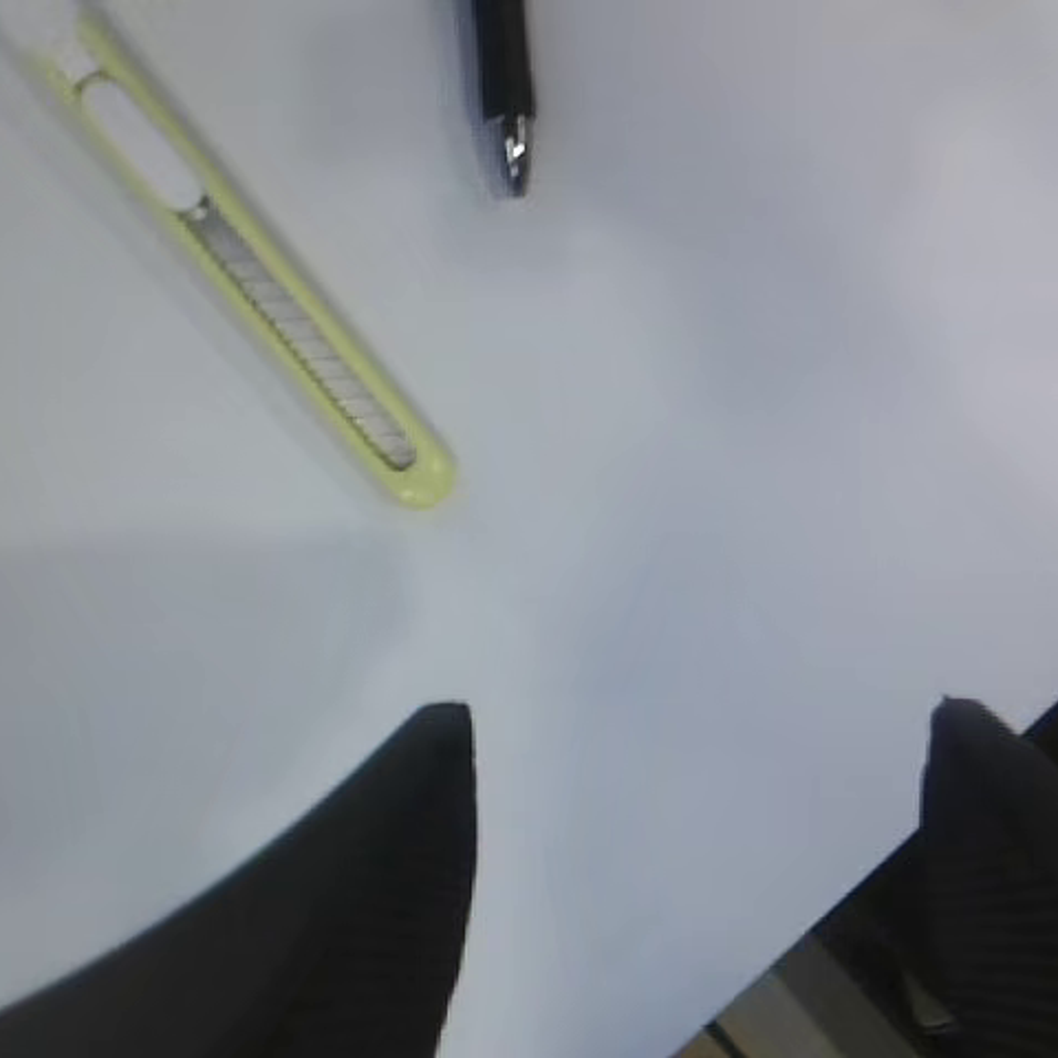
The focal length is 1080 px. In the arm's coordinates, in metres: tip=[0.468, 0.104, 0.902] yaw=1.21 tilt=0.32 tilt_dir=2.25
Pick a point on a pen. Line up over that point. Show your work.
Pen: at (501, 42)
Going straight down, the gripper lands at: (601, 578)
Gap right in the image ~ -0.022 m
Gap up in the image ~ 0.115 m
Image right, in the arm's axes = (cos(yaw), sin(yaw)) = (cos(1.21), sin(1.21)) = (0.353, 0.936)
Image up, in the arm's axes = (-sin(yaw), cos(yaw)) = (-0.936, 0.353)
Move = gap right * image right + gap up * image up = -0.022 * (0.353, 0.936) + 0.115 * (-0.936, 0.353) = (-0.115, 0.020) m
Goal = tip + move = (0.468, 0.104) + (-0.115, 0.020) = (0.353, 0.124) m
Distance to move = sqrt((-0.115)**2 + 0.020**2) = 0.117 m
Already lined up (within 0.02 m)? 0.117 >= 0.02, so no
